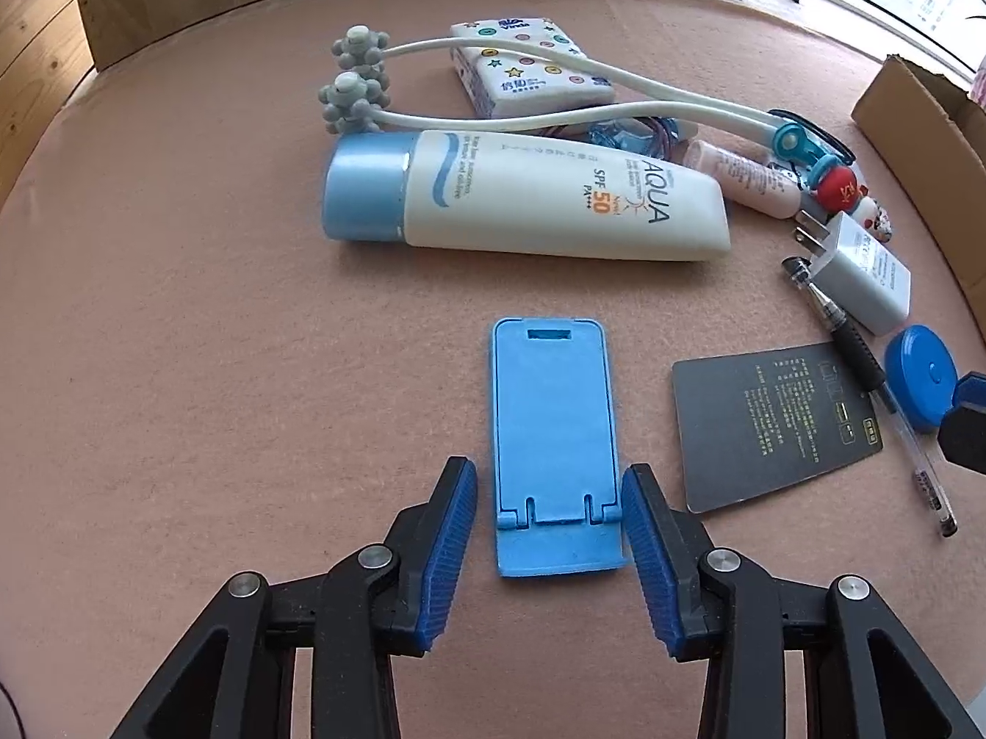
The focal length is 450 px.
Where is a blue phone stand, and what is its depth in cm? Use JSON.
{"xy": [553, 447], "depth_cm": 12.6}
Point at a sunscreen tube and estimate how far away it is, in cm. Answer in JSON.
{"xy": [531, 197], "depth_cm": 13.7}
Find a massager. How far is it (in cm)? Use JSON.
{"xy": [358, 80], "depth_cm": 12.9}
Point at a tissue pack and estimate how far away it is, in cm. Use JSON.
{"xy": [531, 65], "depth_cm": 16.2}
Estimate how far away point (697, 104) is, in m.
0.17
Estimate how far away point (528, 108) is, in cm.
15.8
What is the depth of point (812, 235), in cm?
17.4
